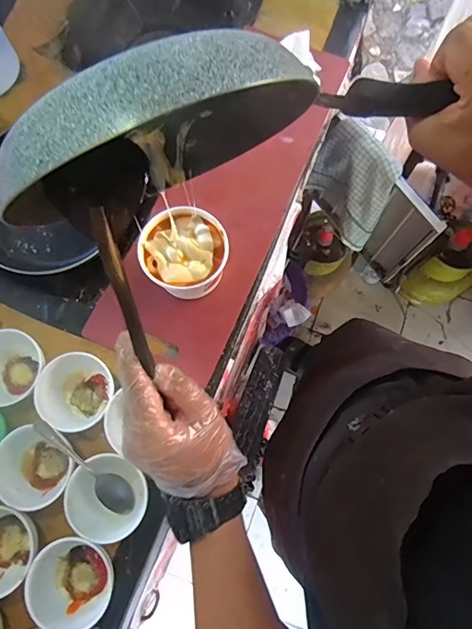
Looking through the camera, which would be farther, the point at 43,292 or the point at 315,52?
the point at 315,52

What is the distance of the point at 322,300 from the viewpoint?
4.823ft

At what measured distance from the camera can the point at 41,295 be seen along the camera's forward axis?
592 millimetres

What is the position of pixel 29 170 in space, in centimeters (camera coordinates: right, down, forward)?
(-10.7, -7.5, 22.0)

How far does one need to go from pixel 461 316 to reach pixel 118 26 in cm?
132.2

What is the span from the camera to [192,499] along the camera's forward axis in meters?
0.37

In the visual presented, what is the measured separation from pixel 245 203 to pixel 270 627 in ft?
1.66

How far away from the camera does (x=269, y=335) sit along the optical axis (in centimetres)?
124.4

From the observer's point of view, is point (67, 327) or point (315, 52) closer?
point (67, 327)

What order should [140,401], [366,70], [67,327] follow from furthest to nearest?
1. [366,70]
2. [67,327]
3. [140,401]

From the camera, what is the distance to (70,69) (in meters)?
0.67

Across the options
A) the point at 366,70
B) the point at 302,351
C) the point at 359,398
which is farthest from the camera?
the point at 366,70

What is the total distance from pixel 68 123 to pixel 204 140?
21.6cm

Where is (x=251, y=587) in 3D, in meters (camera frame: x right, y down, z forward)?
(0.014, 0.250, 0.390)

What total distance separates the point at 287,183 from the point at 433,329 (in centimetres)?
106.9

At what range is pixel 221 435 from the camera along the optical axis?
375 mm

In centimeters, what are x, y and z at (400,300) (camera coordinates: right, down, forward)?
(57.7, -5.0, 149.0)

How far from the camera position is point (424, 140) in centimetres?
32.9

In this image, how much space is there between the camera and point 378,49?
5.860ft

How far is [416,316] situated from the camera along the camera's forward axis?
1.48 m

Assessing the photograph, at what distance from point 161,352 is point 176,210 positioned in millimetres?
186

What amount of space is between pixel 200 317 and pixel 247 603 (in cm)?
32.6

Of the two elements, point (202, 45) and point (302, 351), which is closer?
point (202, 45)
